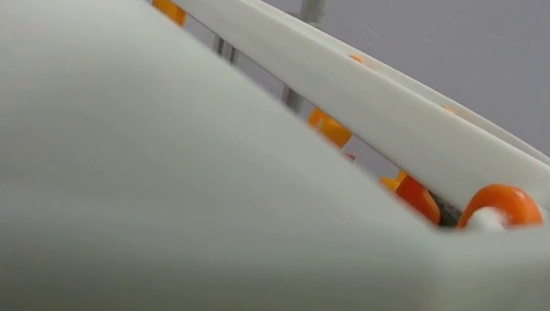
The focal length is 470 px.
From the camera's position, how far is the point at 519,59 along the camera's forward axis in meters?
0.505

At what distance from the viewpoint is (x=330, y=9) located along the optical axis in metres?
0.637

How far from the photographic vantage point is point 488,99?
21.18 inches

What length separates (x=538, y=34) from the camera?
48.7 centimetres

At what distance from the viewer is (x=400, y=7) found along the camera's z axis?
1.886 feet

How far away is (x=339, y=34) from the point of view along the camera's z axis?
0.639 m
